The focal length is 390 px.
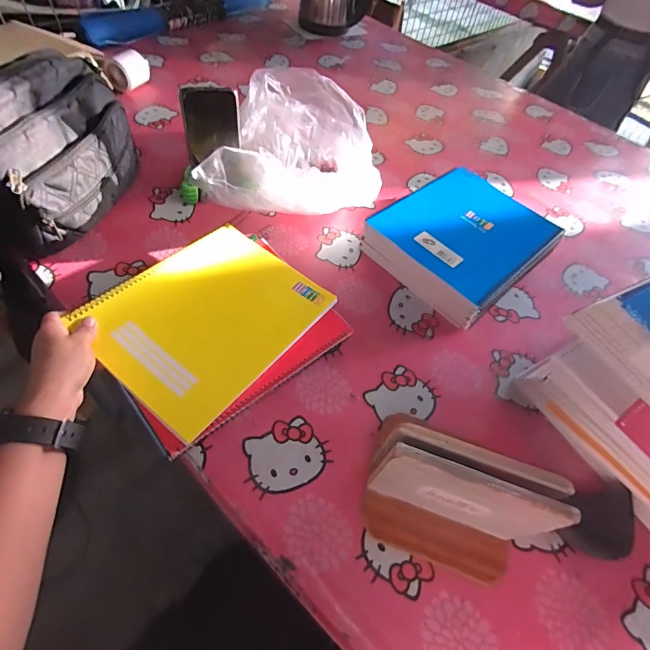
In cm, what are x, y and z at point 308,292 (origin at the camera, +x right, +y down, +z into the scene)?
(-2.2, -4.3, 50.9)

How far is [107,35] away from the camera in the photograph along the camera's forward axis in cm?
88.9

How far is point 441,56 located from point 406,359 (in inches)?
42.40

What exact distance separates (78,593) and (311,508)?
1065 mm

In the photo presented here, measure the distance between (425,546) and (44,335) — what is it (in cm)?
42.6

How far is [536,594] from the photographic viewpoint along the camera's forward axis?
0.369 meters

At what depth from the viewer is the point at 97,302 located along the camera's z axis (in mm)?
438

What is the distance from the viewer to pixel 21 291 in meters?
0.551

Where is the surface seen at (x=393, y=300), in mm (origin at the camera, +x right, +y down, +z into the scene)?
(99, -35, 559)

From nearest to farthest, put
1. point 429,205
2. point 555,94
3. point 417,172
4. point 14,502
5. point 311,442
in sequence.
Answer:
point 14,502
point 311,442
point 429,205
point 417,172
point 555,94

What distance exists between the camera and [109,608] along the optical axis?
1021 mm

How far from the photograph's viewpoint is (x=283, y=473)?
1.334ft

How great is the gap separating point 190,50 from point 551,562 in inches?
48.05

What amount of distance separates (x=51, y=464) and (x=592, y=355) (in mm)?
520

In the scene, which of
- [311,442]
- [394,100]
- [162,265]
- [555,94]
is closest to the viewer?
[311,442]

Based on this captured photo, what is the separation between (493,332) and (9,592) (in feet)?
1.890

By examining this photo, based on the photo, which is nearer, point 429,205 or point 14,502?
point 14,502

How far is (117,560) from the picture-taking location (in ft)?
3.523

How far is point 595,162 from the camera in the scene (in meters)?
0.866

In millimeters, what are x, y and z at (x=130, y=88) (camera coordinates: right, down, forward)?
(-396, -483, 788)

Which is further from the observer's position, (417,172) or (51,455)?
(417,172)

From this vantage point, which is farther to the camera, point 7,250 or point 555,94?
point 555,94

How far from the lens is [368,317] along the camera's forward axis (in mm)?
537
